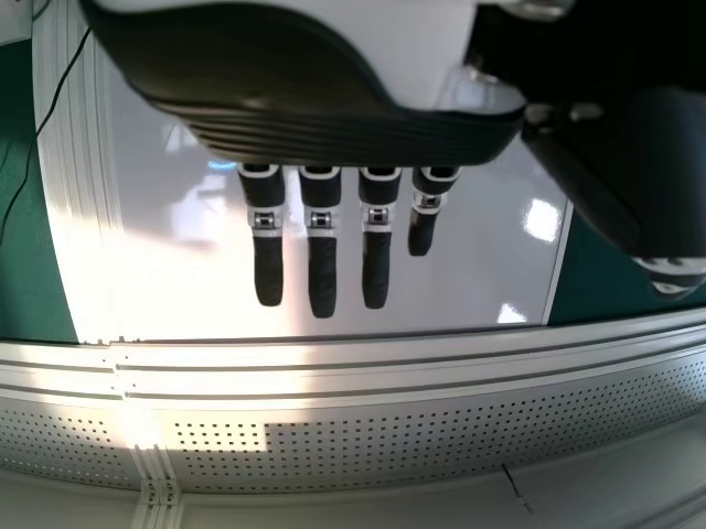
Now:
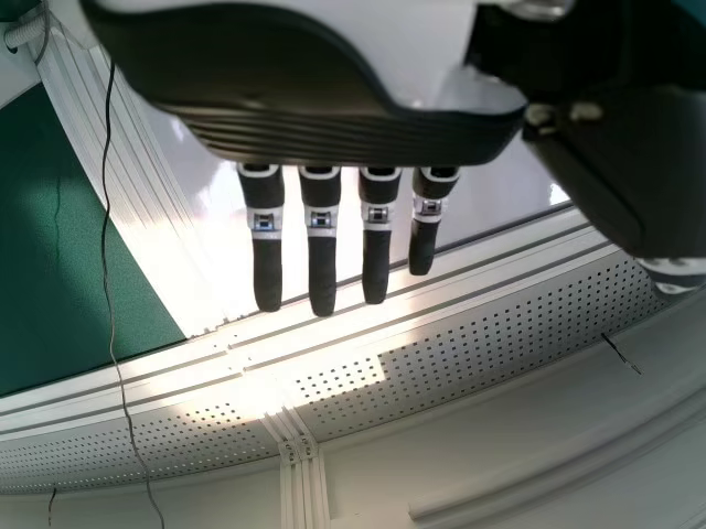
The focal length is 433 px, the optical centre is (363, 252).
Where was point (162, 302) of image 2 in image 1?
[66, 298]
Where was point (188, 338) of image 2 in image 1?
[79, 343]
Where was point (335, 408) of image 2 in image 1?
[208, 463]
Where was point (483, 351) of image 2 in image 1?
[375, 450]
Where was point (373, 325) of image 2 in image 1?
[269, 393]
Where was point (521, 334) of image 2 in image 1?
[418, 444]
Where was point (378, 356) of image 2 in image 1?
[265, 425]
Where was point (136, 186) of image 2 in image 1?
[77, 174]
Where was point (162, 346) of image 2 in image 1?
[51, 341]
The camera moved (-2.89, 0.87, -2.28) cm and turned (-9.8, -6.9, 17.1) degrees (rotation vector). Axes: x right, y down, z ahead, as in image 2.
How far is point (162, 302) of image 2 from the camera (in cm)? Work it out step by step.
Match in image 1: (66, 298)
Lens distortion: too large to triangulate
Depth by eye: about 58.3 cm
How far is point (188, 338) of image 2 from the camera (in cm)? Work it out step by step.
Match in image 1: (79, 343)
Lens distortion: too large to triangulate
Depth by eye: about 62.1 cm
